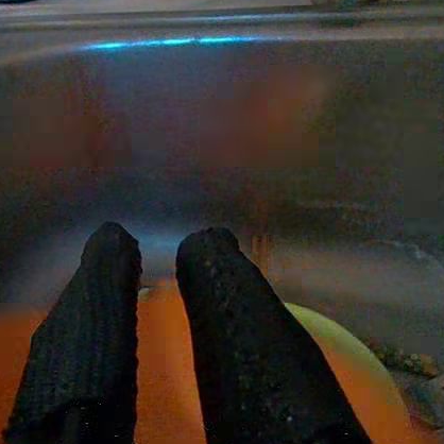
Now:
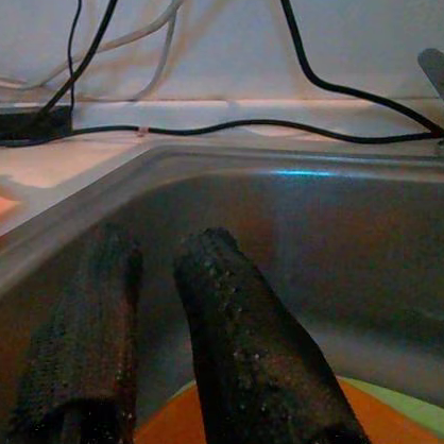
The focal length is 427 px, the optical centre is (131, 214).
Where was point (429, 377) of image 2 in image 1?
[302, 268]
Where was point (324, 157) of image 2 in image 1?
[176, 19]
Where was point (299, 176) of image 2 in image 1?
[145, 49]
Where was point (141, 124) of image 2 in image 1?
out of view
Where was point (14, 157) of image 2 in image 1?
out of view
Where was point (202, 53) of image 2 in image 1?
out of view
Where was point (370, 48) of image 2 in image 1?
out of view
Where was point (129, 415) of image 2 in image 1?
on the gripper
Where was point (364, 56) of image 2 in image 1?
out of view
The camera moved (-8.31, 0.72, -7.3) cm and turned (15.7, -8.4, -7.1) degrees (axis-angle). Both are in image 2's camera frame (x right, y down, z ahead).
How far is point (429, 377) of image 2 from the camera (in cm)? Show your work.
Same point in image 1: (302, 268)
Lens distortion: small
With the camera's turn undone = (302, 268) rotated by (-15.7, 8.4, 7.1) degrees = (382, 433)
Shift in y = 433 − 377 = 56 px
Pixels from centre = 433 − 214 = 219 px
Depth = (focal length × move down − pixels from centre × move ahead) ÷ shift = (427 × 0.72 − 219 × (-7.3)) ÷ 56 = (307.44 − (-1598.7)) ÷ 56 = 1906.14 ÷ 56 = 34.0 cm
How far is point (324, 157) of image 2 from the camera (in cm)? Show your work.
Same point in image 1: (176, 19)
Lens distortion: small
With the camera's turn undone = (176, 19) rotated by (-15.7, 8.4, 7.1) degrees = (251, 154)
Shift in x = 251 − 324 = -73 px
Pixels from centre = 251 − 131 = 120 px
Depth = (focal length × move right − pixels from centre × move ahead) ÷ shift = (427 × (-8.31) − 120 × (-7.3)) ÷ (-73) = (-3548.37 − (-876)) ÷ (-73) = -2672.37 ÷ (-73) = 36.6 cm
